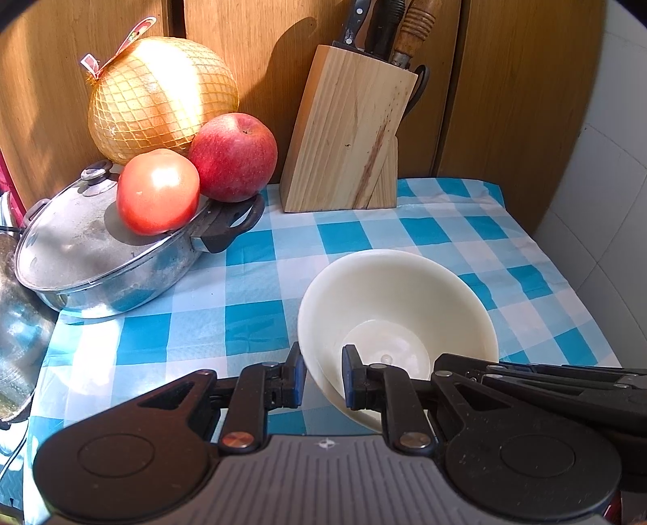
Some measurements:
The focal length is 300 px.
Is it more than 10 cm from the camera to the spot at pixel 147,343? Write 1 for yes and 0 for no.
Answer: 1
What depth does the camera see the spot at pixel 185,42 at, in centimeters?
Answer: 19.4 cm.
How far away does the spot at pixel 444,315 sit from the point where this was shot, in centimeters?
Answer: 18.1 cm.
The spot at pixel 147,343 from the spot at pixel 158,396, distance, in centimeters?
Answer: 19.8 cm.
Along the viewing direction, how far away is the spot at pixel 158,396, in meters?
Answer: 0.075 m.
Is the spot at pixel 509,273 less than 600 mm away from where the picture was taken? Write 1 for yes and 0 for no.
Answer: 1
